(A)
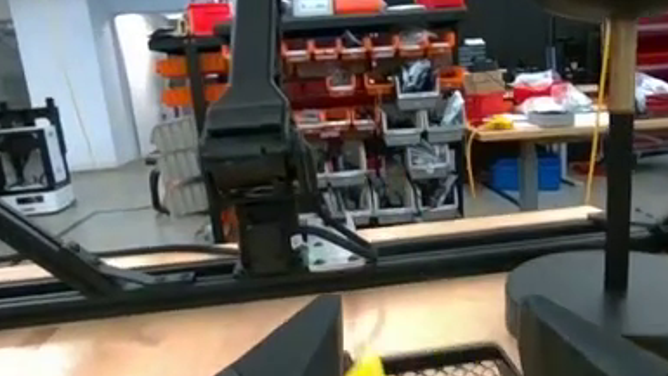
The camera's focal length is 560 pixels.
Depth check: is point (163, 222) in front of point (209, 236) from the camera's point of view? no
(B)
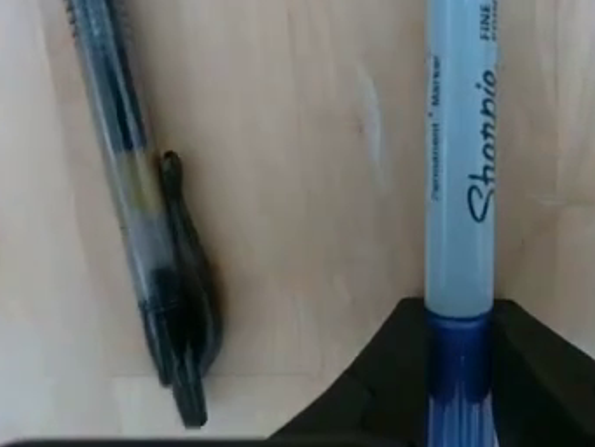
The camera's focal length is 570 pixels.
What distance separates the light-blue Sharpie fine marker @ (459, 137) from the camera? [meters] 0.09 metres
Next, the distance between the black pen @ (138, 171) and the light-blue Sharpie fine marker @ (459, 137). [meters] 0.06 metres
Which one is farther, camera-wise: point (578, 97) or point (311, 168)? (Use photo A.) point (578, 97)
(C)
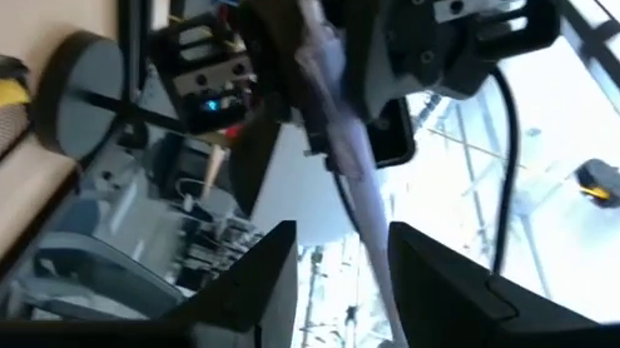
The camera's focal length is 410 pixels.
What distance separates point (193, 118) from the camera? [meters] 0.21 metres
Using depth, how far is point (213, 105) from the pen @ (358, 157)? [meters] 0.11 metres
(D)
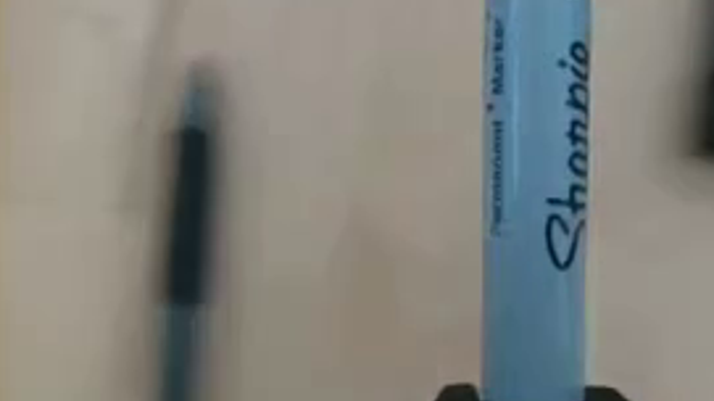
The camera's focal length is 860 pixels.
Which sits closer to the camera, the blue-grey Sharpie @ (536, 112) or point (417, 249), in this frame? the blue-grey Sharpie @ (536, 112)
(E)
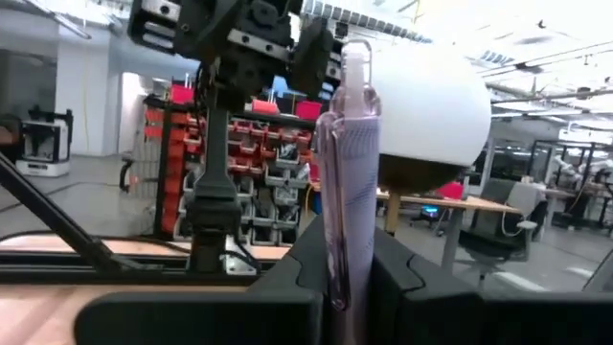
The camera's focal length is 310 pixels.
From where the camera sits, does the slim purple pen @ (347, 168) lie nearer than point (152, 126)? yes
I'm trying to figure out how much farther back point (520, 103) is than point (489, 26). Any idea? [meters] 0.83 metres
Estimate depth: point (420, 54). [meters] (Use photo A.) 1.99 metres
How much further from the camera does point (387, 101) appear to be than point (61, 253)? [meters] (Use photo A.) 1.58 metres
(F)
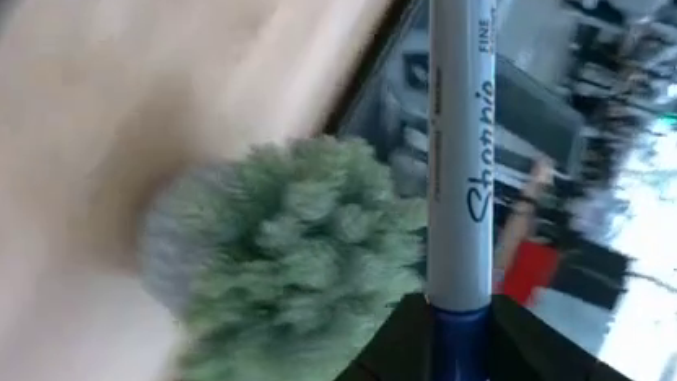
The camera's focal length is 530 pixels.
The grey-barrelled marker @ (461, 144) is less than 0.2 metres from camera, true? yes
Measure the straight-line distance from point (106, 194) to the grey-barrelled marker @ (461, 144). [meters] 0.22 metres
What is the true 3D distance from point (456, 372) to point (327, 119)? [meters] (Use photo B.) 0.05 metres
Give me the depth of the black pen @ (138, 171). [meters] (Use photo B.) 0.11 metres
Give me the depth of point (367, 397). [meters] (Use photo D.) 0.20 metres
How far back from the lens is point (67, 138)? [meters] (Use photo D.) 0.21 metres
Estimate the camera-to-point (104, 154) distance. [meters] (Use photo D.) 0.21 metres
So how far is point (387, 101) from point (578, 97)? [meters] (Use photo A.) 0.81 metres
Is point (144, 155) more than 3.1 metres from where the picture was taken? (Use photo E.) no
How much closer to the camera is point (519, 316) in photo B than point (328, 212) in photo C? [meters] 0.38 metres
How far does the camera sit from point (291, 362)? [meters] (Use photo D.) 0.20 metres
